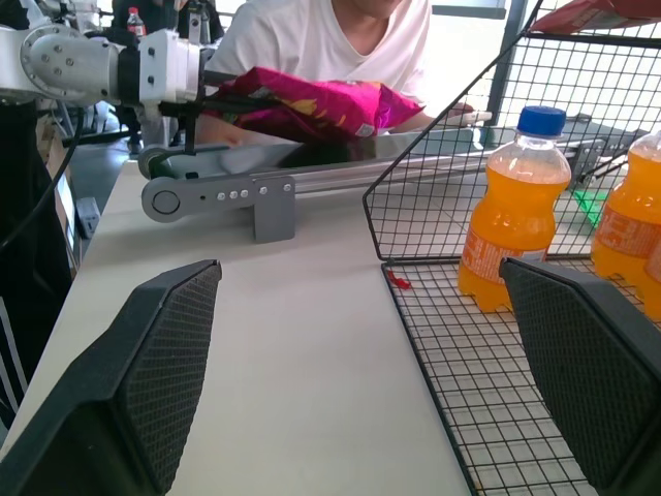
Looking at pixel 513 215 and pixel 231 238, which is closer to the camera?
pixel 513 215

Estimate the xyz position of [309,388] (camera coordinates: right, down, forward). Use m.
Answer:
(-0.011, 0.090, 0.258)

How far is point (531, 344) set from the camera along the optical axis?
0.286 ft

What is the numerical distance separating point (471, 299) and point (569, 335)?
0.923 ft

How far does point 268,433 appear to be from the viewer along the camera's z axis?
0.229m

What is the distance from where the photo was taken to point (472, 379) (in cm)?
26.7

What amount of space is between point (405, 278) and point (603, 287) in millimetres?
293

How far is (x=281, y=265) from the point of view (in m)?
0.381

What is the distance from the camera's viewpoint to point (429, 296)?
343mm

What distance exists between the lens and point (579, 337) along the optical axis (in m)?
0.071

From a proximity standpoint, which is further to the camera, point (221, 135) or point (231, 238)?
point (221, 135)

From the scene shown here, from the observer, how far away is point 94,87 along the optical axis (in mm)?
348

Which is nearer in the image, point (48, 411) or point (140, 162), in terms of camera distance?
point (48, 411)

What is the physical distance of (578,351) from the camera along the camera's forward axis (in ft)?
0.234

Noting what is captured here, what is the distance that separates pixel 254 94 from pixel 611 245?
35.8 centimetres

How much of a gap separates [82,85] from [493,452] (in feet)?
1.362

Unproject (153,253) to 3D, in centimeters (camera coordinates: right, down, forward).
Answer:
(-17.0, 0.7, 39.5)

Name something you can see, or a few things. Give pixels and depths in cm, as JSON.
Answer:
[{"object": "bag", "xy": [311, 103], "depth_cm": 40.2}]
